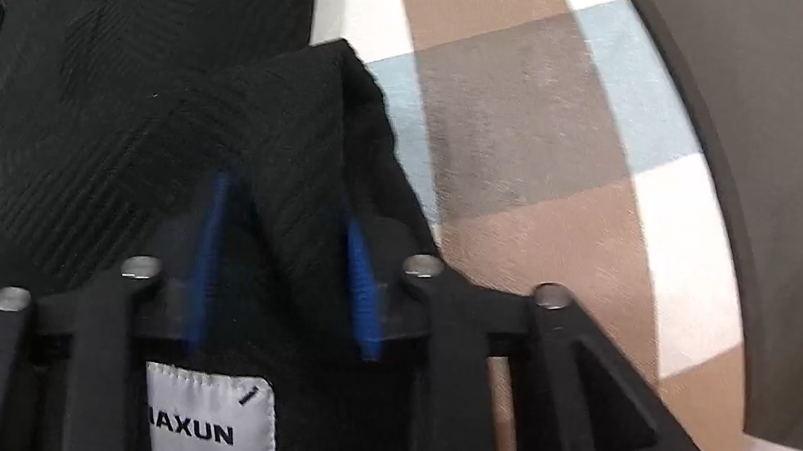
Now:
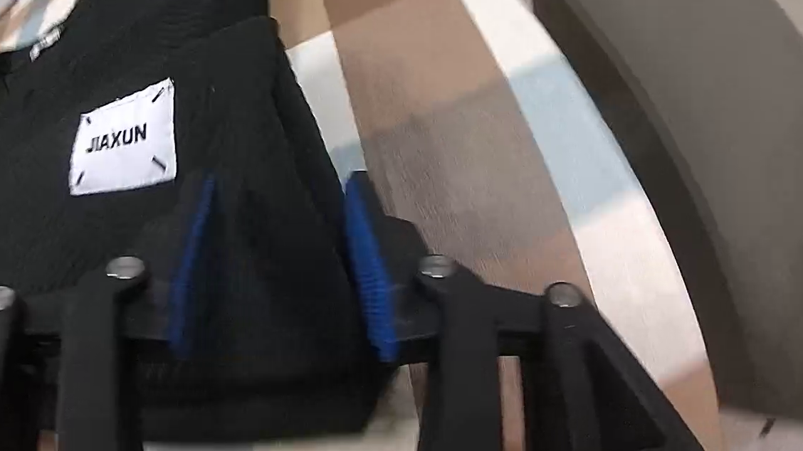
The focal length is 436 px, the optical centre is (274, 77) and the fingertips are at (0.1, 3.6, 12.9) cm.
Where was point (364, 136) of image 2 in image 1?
[417, 49]
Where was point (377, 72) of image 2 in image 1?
out of view
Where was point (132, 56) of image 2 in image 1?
out of view
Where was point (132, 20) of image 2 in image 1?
out of view
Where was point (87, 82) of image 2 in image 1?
out of view
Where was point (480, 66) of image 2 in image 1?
out of view
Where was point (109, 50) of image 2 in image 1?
out of view
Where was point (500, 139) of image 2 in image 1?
[561, 73]
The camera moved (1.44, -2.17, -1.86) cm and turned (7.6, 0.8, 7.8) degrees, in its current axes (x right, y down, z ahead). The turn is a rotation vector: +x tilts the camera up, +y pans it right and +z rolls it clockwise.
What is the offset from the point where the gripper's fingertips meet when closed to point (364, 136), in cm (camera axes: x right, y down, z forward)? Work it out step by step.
Match in image 1: (417, 49)
Lens distortion: small
Without the rotation = (417, 49) rotated by (-7.6, -0.8, -7.8) degrees = (409, 88)
Disparity in y = 88 − 136 = -48 px
Pixels from centre = 88 − 77 = 11 px
Depth = (focal length × move down − pixels from centre × move ahead) / disparity = (436 × (-2.17) − 11 × (-1.86)) / (-48) = (-946.12 − (-20.46)) / (-48) = -925.66 / (-48) = 19.3 cm
Right of the camera = (x − centre x) × depth / focal length = (364 − 274) × 19.3 / 436 = 4.0 cm
Down from the camera = (y − centre y) × depth / focal length = (136 − 77) × 19.3 / 436 = 2.6 cm
Offset = (right, down, depth) − fingertips = (4.0, 2.6, 19.3) − (0.1, 3.6, 12.9) = (3.9, -1.0, 6.4) cm
Would the fingertips close on that exact spot? no
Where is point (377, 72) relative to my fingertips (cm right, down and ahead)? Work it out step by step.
Match in image 1: out of view, so can't triangulate
Estimated depth ≈ 19.8 cm
Right of the camera = (x − centre x) × depth / focal length = (377 − 274) × 19.8 / 436 = 4.7 cm
Down from the camera = (y − centre y) × depth / focal length = (72 − 77) × 19.8 / 436 = -0.2 cm
Offset = (right, down, depth) − fingertips = (4.7, -0.2, 19.8) − (0.1, 3.6, 12.9) = (4.6, -3.8, 6.9) cm
Would the fingertips close on that exact spot? no
